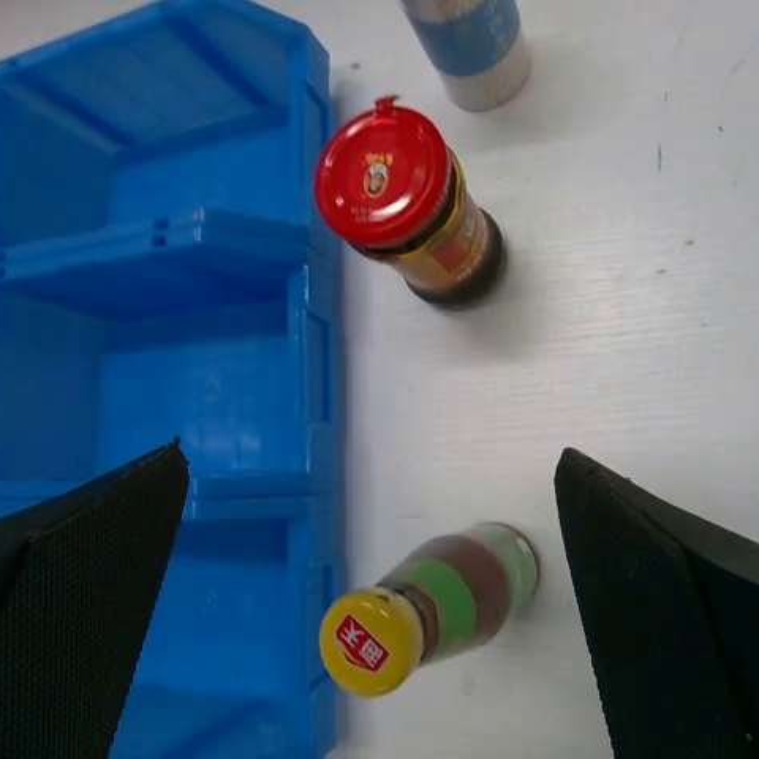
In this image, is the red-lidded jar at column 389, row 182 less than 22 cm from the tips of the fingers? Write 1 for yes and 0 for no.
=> 1
